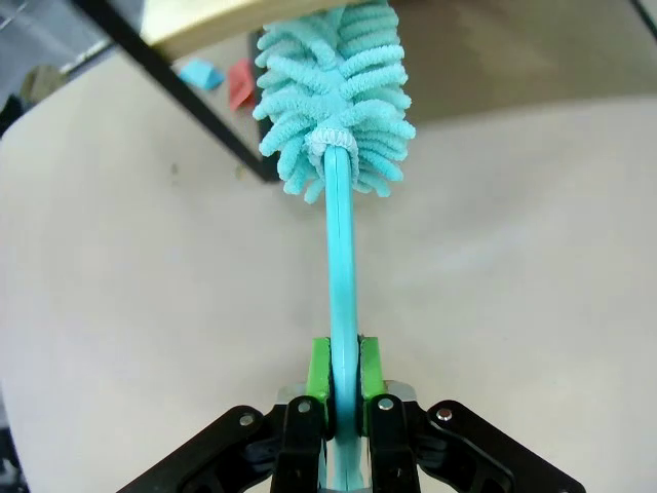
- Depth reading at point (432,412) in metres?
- 0.097 m.
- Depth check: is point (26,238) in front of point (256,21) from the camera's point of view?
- No.
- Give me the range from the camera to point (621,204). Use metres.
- 0.219 m.
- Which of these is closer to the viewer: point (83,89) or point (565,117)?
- Point (565,117).
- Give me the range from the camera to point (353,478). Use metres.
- 0.122 m.
